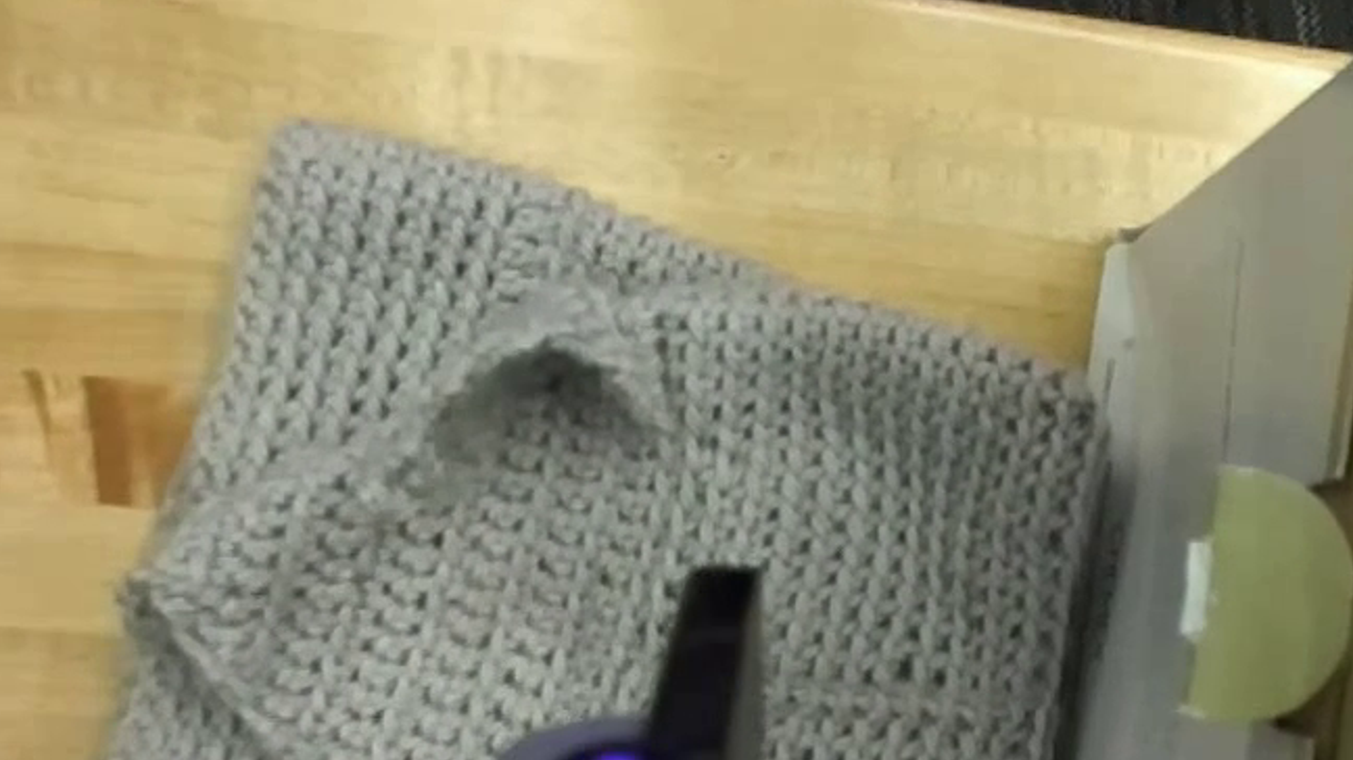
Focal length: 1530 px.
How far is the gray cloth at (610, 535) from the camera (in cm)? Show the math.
Real size: about 18.5 cm
Edges: (175, 470), (1086, 607)
Size in the image = sqrt((1086 - 175)^2 + (607 - 470)^2) = 921 px
Depth = focal length * real size / size in the image = 1530 * 18.5 / 921 = 30.7 cm
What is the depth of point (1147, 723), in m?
0.271
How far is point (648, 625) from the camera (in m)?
0.306
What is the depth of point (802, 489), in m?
0.305
